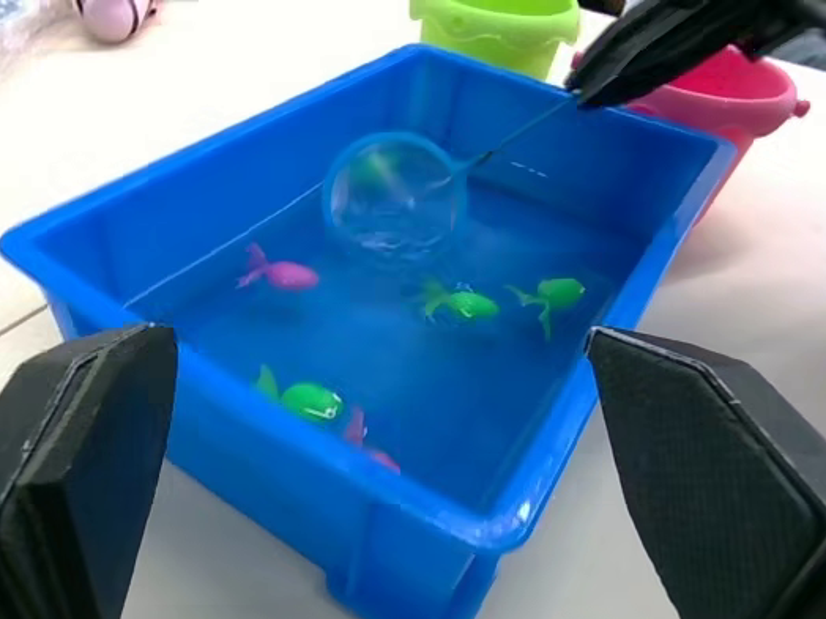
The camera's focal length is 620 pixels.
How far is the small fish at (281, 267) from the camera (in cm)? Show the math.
Real size ≈ 3.0 cm
Endpoints: (249, 265), (312, 269)
Size in the image = sqrt((312 - 249)^2 + (269 - 265)^2) = 63 px
Depth = focal length * real size / size in the image = 620 * 3.0 / 63 = 29.5 cm
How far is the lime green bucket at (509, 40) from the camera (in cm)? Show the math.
Real size ≈ 10.0 cm
Endpoints: (423, 40), (576, 40)
Size in the image = 576 - 423 = 153 px
Depth = focal length * real size / size in the image = 620 * 10.0 / 153 = 40.5 cm
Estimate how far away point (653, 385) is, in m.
0.081
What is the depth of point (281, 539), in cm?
21.7
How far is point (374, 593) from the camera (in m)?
0.193
